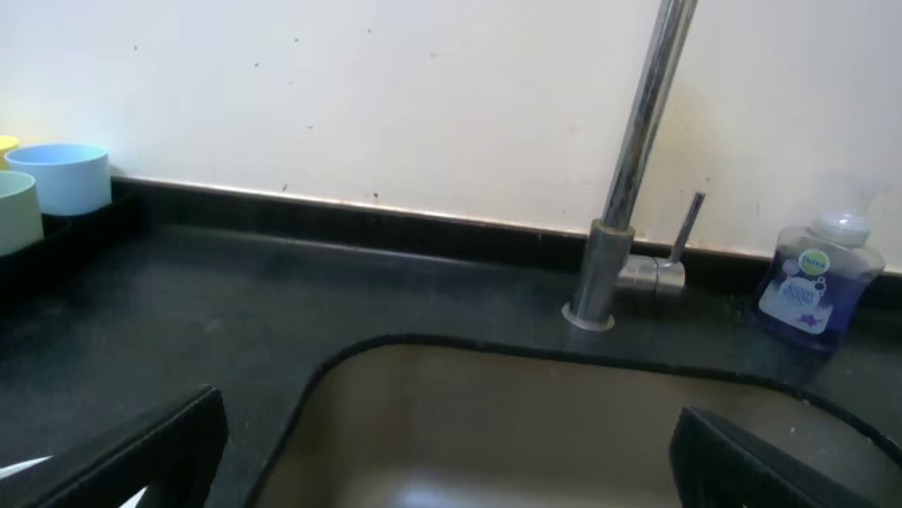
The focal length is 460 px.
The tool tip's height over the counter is 169 mm.
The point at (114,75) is 159 mm above the counter.
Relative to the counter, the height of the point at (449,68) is 199 mm.
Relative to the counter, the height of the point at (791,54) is 244 mm.
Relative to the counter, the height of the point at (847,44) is 258 mm.
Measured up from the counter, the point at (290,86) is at 167 mm.
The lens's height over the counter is 245 mm.
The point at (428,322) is 0 mm above the counter.
